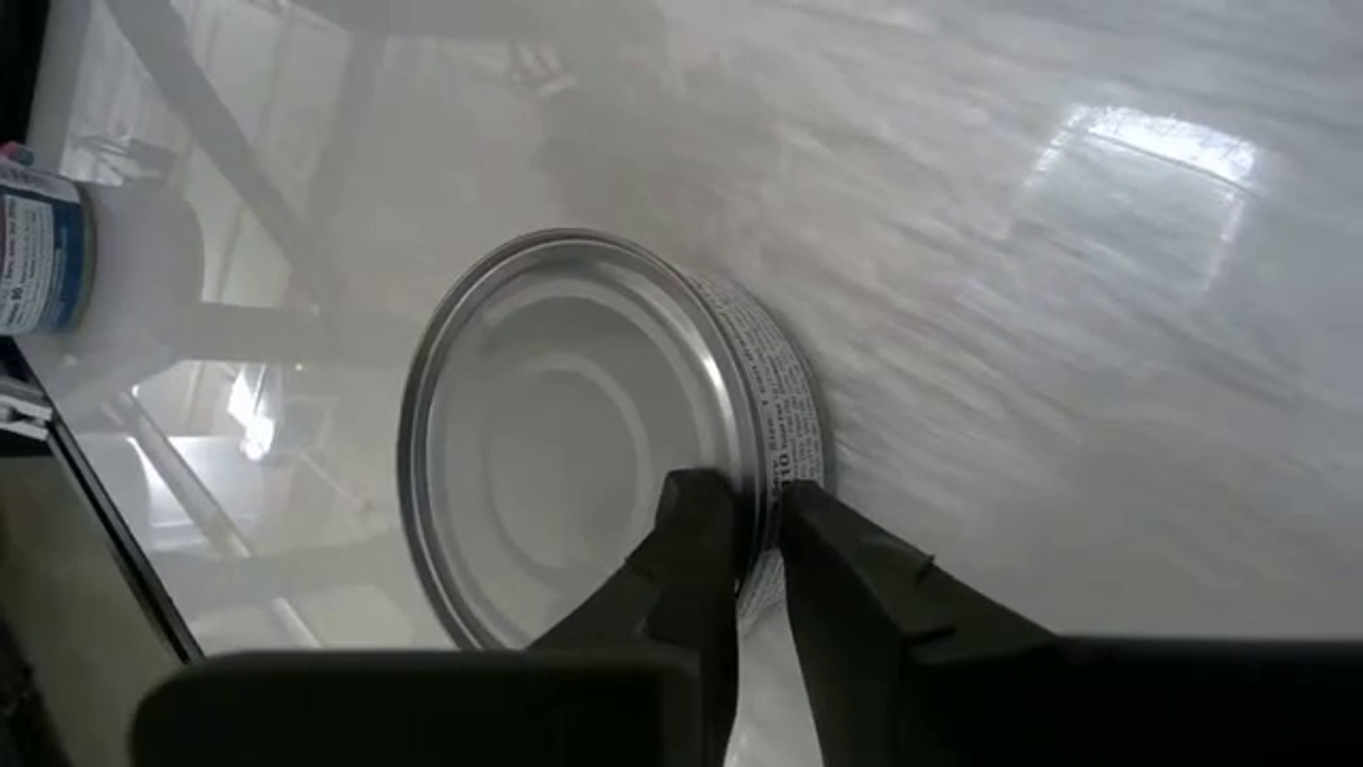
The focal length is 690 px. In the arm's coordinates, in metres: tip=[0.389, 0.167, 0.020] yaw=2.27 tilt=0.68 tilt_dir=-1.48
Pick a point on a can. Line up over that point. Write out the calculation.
Can: at (608, 373)
Going straight down, the gripper lands at: (809, 485)
Error right in the picture ≈ -0.022 m
Error up in the picture ≈ 0.020 m
Picture right, in the arm's axes = (cos(yaw), sin(yaw)) = (cos(2.27), sin(2.27)) = (-0.644, 0.765)
Picture up, in the arm's axes = (-sin(yaw), cos(yaw)) = (-0.765, -0.644)
Move = error right × picture right + error up × picture up = -0.022 × (-0.644, 0.765) + 0.020 × (-0.765, -0.644) = (-0.001, -0.030) m
New position = tip + move = (0.389, 0.167) + (-0.001, -0.030) = (0.388, 0.137) m
Length of the move = √((-0.001)² + (-0.030)²) = 0.030 m
Lined up before the move (within 0.02 m)? 0.030 ≥ 0.02, so no
